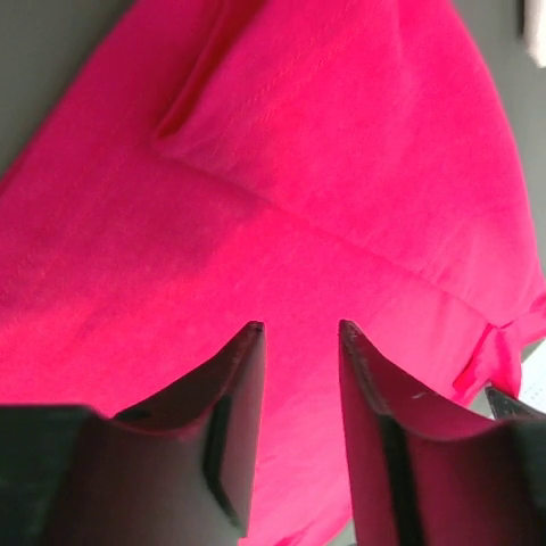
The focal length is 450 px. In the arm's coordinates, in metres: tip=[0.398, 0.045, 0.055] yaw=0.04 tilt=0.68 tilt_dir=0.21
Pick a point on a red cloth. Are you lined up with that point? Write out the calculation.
Red cloth: pixel (297, 165)
Going straight down, the gripper lands at: (242, 274)
Offset right in the picture: about 0.023 m
Offset up in the picture: about 0.041 m
Picture right, in the arm's axes = (cos(yaw), sin(yaw)) = (cos(0.04), sin(0.04)) = (0.999, 0.040)
Picture up, in the arm's axes = (-sin(yaw), cos(yaw)) = (-0.040, 0.999)
Move = offset right * picture right + offset up * picture up = 0.023 * (0.999, 0.040) + 0.041 * (-0.040, 0.999) = (0.021, 0.042) m
Target = tip + move = (0.398, 0.045) + (0.021, 0.042) = (0.419, 0.087) m
Distance to move = sqrt(0.021^2 + 0.042^2) = 0.047 m
Lined up (within 0.02 m)? 0.047 >= 0.02, so no
